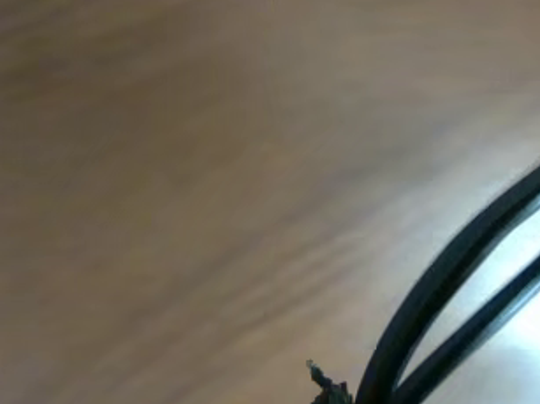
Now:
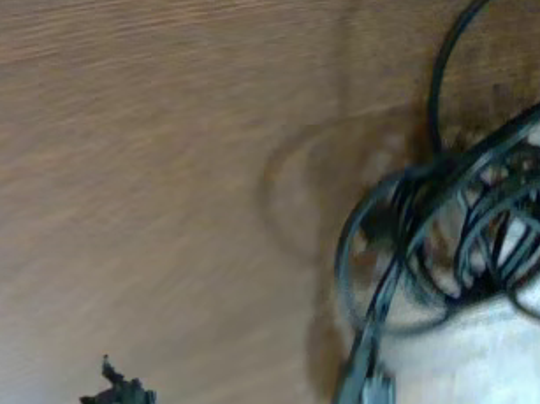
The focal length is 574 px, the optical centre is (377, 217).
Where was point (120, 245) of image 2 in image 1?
out of view
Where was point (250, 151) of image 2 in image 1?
[10, 258]
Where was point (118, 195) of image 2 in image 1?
out of view
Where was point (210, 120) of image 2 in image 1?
out of view
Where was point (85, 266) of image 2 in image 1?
out of view
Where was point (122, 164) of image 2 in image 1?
out of view
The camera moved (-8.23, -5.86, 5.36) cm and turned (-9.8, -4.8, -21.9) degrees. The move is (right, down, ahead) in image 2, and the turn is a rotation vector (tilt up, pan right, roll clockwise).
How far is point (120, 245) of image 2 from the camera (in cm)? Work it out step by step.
Match in image 1: out of view, so can't triangulate
Depth by eye ≈ 19.6 cm
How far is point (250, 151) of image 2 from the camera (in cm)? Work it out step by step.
Match in image 1: (10, 258)
Lens distortion: small
With the camera's turn undone = (10, 258) rotated by (9.8, 4.8, 21.9) degrees = (95, 34)
Shift in x = 95 − 250 = -155 px
Pixels from centre = 95 − 377 = -282 px
Depth = (focal length × move right − pixels from centre × move ahead) / shift = (574 × (-8.23) − (-282) × 5.36) / (-155) = (-4724.02 − (-1511.52)) / (-155) = -3212.5 / (-155) = 20.7 cm
